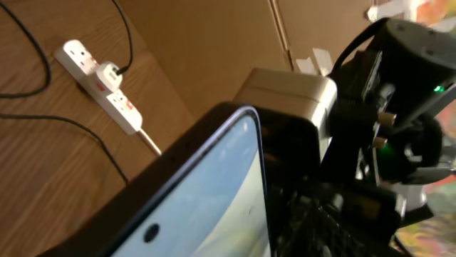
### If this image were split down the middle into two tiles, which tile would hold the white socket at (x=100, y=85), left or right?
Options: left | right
left

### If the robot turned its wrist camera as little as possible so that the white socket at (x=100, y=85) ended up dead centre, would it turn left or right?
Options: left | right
left

